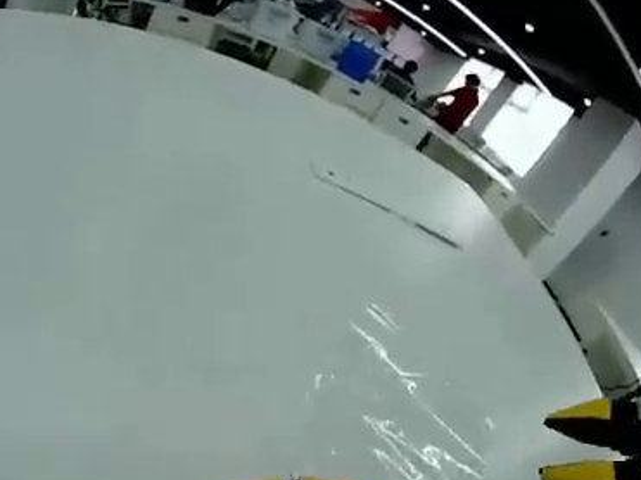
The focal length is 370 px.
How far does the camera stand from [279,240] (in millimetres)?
345

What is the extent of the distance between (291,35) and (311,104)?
5.455 feet

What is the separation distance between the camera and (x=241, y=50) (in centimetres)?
362.2

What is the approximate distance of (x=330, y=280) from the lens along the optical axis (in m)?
0.340

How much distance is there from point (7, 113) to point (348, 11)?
6580 mm

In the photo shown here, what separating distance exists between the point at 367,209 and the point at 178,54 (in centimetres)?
62.5

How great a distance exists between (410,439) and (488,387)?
0.167 m

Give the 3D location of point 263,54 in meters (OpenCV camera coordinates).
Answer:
(-0.579, -2.135, 3.744)

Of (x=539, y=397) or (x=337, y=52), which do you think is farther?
(x=337, y=52)

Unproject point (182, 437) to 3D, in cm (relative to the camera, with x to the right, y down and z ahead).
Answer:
(-7.1, 10.0, 15.9)

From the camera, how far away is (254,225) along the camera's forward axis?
0.343m

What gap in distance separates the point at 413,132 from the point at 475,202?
1.677 meters

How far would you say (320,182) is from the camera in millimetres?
519

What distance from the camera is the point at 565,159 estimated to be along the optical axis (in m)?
3.700

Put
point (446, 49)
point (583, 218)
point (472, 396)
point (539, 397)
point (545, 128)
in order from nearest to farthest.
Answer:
point (472, 396) < point (539, 397) < point (583, 218) < point (545, 128) < point (446, 49)

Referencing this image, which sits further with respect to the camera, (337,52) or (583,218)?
(583,218)

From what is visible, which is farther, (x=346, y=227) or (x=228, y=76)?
(x=228, y=76)

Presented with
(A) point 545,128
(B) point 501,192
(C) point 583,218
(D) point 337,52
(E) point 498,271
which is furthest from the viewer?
(A) point 545,128

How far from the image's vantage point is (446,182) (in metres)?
1.104

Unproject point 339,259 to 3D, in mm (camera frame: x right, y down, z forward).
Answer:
(19, 20, 376)

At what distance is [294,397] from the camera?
0.217 metres

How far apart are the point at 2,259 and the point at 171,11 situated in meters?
2.178

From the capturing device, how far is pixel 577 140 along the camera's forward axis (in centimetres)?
360.4
